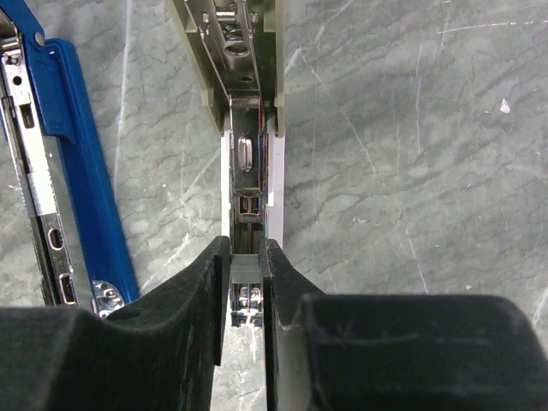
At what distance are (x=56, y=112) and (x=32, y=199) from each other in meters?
0.041

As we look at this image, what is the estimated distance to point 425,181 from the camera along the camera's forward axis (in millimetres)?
183

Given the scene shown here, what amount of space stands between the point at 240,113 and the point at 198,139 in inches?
2.38

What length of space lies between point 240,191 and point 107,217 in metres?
0.085

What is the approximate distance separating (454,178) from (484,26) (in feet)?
0.231

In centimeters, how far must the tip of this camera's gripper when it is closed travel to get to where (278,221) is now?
3.6

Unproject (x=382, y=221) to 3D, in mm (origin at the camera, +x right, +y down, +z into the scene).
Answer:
(53, 8, 186)

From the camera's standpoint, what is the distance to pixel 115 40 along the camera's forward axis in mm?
177

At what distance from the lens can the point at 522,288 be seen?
0.189 m

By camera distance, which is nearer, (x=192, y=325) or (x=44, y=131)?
(x=192, y=325)

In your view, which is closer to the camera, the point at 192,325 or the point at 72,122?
the point at 192,325

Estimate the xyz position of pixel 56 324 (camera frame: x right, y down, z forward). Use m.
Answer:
(-0.020, 0.011, 0.033)

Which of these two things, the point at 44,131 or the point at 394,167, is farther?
the point at 394,167

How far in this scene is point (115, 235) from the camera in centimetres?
18.6

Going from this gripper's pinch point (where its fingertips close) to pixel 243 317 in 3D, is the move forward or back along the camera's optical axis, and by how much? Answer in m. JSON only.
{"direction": "forward", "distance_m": 0.023}

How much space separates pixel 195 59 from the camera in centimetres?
10.5

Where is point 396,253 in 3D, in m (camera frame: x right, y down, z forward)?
(0.061, 0.024, 0.188)

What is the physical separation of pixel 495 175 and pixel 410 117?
5.0 cm

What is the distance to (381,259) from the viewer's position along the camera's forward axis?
0.189 meters

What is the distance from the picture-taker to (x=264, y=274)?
0.352 feet

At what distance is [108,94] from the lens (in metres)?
0.181

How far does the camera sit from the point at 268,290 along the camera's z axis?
0.095 meters

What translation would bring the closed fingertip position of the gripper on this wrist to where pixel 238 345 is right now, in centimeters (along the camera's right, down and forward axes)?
(-0.8, 5.6, 4.8)

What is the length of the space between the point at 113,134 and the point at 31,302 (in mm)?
104

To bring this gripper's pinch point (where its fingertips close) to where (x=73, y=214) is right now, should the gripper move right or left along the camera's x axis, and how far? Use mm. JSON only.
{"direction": "left", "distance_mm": 80}

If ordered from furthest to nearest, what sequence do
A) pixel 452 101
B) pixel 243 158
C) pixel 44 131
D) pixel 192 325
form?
1. pixel 452 101
2. pixel 44 131
3. pixel 243 158
4. pixel 192 325

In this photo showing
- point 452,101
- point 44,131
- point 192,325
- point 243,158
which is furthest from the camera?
point 452,101
